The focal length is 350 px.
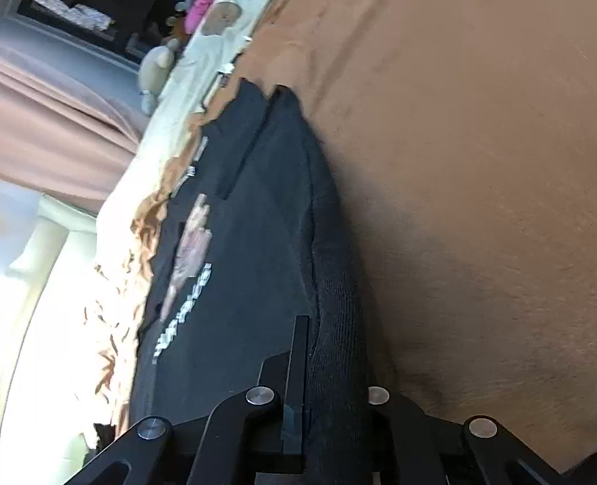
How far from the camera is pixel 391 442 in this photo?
6.7cm

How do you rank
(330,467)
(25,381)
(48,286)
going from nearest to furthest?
(330,467), (25,381), (48,286)

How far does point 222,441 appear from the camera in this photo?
0.066 m

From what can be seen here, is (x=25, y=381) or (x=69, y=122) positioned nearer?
(x=25, y=381)

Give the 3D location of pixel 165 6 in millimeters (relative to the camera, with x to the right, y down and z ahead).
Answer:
(-841, -1455, 1768)

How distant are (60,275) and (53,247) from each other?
193 millimetres

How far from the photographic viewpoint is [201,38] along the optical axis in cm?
149.2

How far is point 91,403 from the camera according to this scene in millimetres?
960

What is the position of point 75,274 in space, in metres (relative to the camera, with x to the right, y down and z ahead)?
(-1.071, 0.153, 1.481)

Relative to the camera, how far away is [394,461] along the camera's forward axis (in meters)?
0.061

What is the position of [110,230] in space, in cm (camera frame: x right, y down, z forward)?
(-82.6, -5.1, 142.8)

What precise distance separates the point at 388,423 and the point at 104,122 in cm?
182.8

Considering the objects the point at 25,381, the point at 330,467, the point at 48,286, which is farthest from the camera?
the point at 48,286

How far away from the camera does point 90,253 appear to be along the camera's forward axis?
162.0cm

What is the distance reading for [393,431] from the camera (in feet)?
0.231

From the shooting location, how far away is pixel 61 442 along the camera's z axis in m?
0.866

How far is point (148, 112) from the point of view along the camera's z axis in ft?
5.140

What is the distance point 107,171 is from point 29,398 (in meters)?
1.204

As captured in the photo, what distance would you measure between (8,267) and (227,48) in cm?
138.3

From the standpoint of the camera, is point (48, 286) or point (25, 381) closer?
point (25, 381)

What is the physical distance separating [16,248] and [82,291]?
0.461 meters

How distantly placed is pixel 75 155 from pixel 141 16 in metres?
0.833

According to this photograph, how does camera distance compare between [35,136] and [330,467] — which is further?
[35,136]
